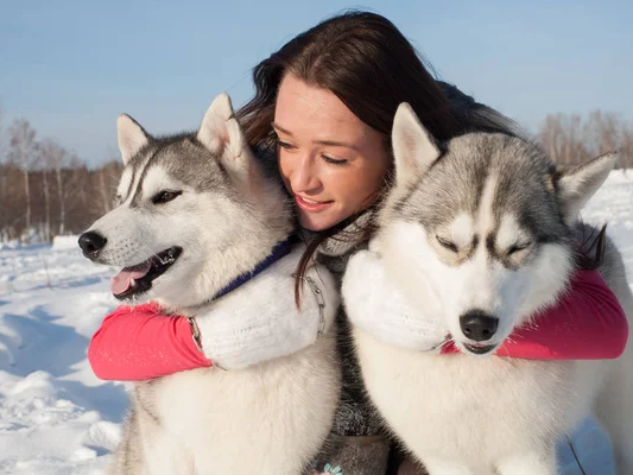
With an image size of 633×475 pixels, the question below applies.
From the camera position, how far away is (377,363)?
2357mm

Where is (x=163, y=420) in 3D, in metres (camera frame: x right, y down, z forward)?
(-0.65, 0.78, 2.51)

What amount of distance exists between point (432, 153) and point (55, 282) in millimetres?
8289

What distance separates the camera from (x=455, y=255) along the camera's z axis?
6.69 feet

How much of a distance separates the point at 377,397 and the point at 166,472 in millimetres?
955

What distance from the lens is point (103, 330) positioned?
2.79m

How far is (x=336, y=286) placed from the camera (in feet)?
8.60

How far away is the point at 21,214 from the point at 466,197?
1269 inches

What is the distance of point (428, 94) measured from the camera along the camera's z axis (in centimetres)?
279

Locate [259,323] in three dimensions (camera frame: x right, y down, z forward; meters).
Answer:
(-0.22, 0.34, 2.30)

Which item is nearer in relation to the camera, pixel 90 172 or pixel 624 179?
pixel 624 179

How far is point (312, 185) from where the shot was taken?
2.62m

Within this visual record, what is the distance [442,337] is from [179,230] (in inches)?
44.3

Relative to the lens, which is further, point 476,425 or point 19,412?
point 19,412

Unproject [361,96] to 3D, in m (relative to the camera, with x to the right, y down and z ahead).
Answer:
(0.20, -0.62, 2.59)

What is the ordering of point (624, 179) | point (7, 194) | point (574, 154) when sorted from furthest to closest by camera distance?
point (574, 154) > point (7, 194) > point (624, 179)

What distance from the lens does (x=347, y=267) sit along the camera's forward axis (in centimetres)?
249

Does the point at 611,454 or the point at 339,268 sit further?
the point at 611,454

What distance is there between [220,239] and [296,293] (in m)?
0.40

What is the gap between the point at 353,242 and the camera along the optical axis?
2.61 m

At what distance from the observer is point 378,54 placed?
2707 millimetres

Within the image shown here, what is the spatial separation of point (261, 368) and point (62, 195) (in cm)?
3204

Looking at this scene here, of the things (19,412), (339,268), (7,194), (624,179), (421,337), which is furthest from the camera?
(7,194)
